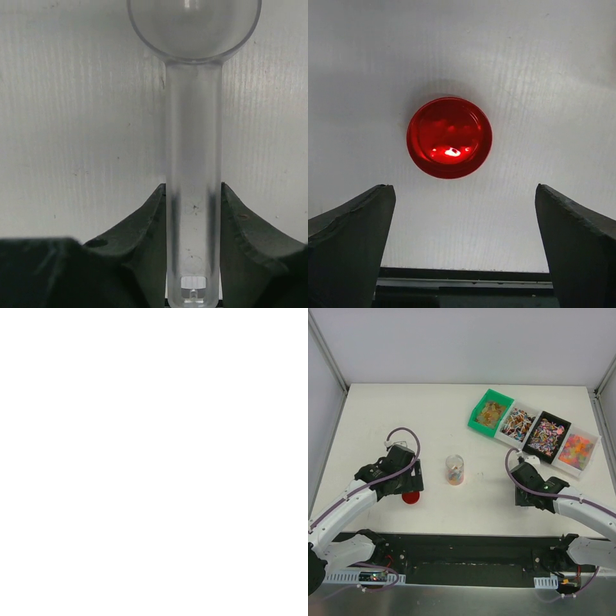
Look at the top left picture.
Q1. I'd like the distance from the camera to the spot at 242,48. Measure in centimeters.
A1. Approx. 16 centimeters

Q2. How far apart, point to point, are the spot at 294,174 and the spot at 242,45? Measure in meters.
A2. Approx. 0.09 meters

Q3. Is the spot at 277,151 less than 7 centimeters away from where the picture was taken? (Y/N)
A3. N

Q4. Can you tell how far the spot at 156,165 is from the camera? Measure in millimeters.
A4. Approx. 189 millimeters

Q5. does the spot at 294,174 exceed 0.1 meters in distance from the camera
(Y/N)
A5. Y

